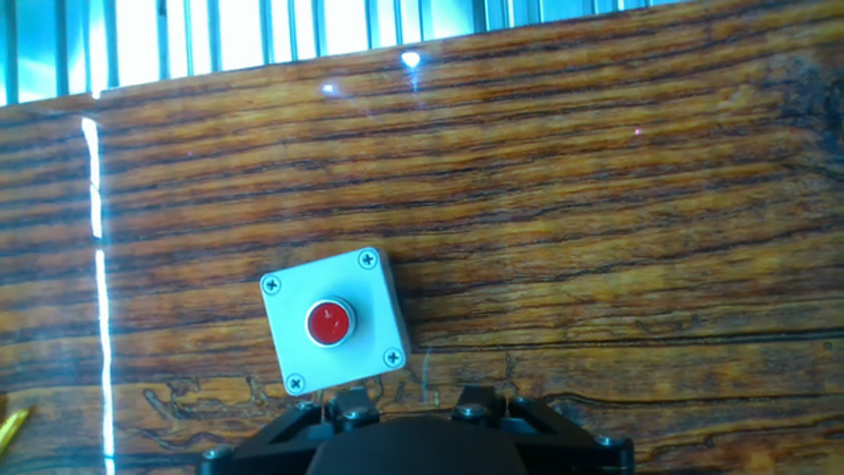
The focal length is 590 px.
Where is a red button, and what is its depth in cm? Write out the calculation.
Location: (330, 317)
Edges: (307, 322), (352, 322)
Size in pixels = 352 - 307 = 45 px
True size ~ 2.5 cm
Depth = focal length * true size / size in pixels = 590 * 2.5 / 45 = 32.8 cm
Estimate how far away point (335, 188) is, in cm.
42.5
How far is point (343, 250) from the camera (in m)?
0.42
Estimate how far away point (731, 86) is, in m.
0.41
